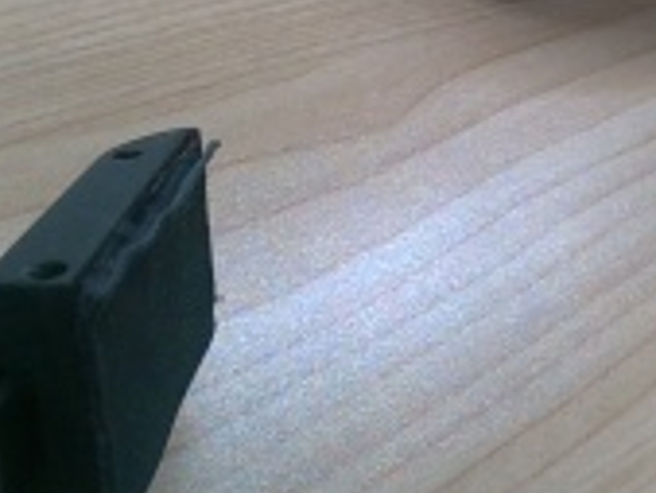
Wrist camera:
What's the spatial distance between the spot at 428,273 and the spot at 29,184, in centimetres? 6.6 cm
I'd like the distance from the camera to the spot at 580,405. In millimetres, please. 138 mm
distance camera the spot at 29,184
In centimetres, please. 13.8 cm
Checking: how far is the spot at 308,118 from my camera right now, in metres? 0.156 m
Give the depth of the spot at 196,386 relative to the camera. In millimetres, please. 128 mm
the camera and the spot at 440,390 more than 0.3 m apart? no
